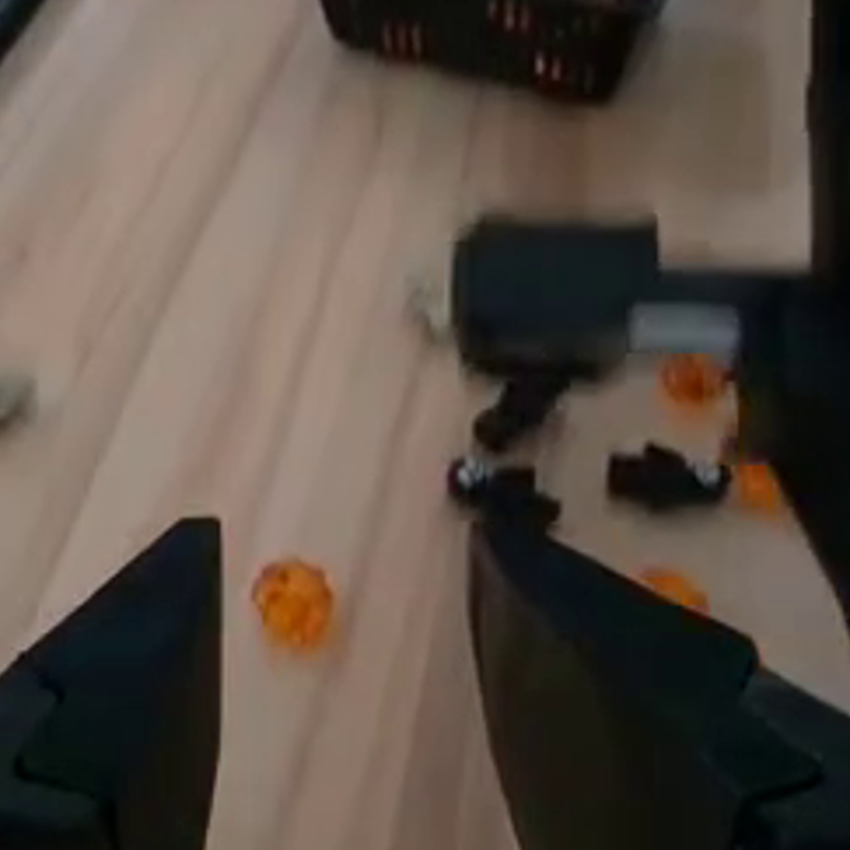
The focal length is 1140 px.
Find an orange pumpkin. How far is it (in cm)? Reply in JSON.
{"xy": [288, 592], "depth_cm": 32.3}
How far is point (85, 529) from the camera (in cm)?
35.2
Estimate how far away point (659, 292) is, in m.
0.180
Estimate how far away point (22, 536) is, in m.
0.352
